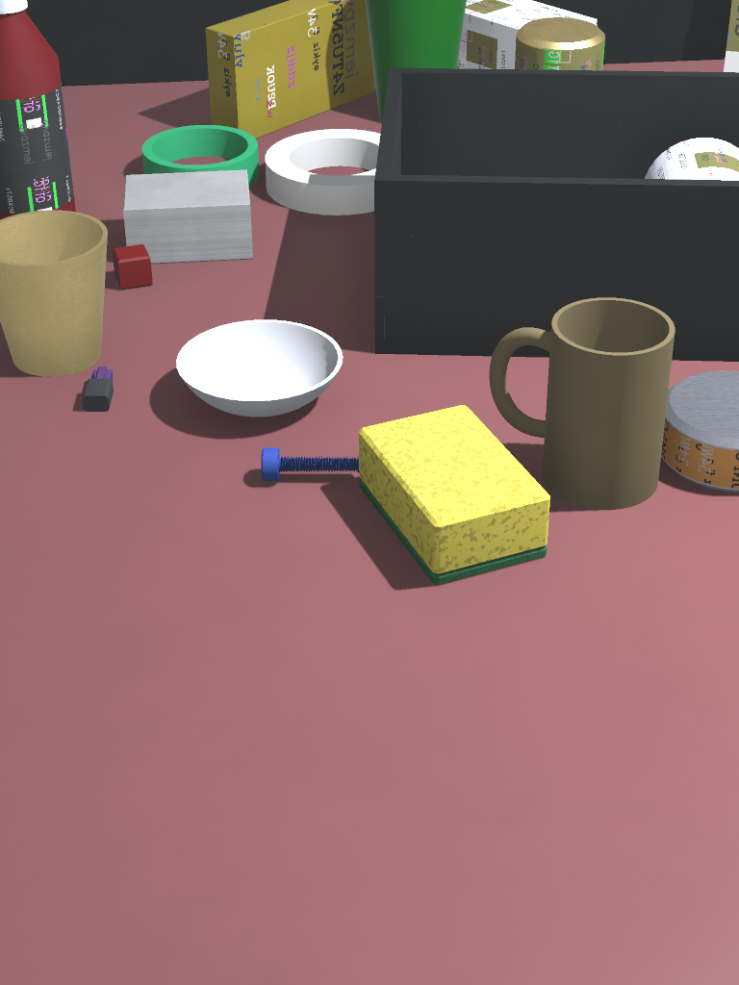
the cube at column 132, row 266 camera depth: 113cm
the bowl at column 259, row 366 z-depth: 103cm
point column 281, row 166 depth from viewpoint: 125cm
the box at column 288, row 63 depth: 136cm
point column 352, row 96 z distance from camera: 143cm
